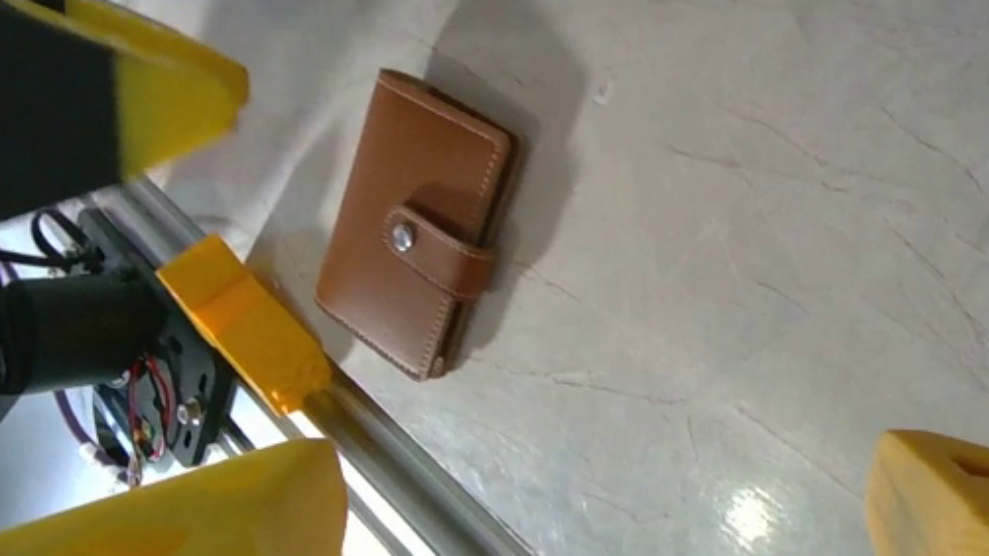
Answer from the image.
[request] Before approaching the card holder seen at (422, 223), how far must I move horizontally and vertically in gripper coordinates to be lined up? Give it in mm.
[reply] left: 65, down: 67
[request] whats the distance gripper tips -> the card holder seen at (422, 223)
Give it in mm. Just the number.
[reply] 207
